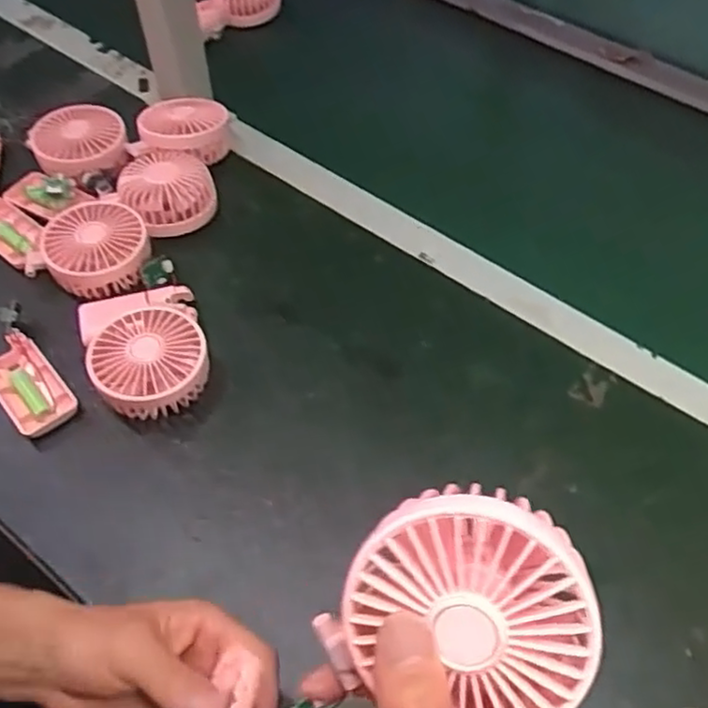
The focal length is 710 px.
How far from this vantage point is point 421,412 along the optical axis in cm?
56.3

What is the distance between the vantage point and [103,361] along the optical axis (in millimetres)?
532

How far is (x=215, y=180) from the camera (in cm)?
70.0

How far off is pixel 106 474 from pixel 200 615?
0.181 m

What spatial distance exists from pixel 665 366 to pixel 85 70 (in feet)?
2.351

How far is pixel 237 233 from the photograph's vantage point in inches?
26.11

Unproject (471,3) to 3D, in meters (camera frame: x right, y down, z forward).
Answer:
(0.152, -0.453, 0.910)

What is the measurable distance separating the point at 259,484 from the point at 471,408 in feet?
0.583

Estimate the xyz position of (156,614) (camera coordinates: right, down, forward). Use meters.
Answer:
(-0.108, 0.142, 0.385)

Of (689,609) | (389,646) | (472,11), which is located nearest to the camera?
(389,646)

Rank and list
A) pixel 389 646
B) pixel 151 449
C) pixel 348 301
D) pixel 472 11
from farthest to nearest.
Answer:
1. pixel 472 11
2. pixel 348 301
3. pixel 151 449
4. pixel 389 646

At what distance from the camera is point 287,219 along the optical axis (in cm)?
68.3

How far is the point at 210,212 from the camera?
0.661m

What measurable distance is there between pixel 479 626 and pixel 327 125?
937 mm

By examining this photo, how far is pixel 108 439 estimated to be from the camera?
54.5 centimetres

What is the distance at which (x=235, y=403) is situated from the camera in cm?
56.4

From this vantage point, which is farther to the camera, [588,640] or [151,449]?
[151,449]

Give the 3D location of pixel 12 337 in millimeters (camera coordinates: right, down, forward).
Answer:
(-277, -13, 572)

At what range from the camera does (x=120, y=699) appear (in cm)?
38.1

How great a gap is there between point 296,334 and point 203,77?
37.8 cm

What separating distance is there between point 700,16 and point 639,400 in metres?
0.676

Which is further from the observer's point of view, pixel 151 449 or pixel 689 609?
pixel 151 449

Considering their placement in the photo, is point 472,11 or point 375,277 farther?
point 472,11
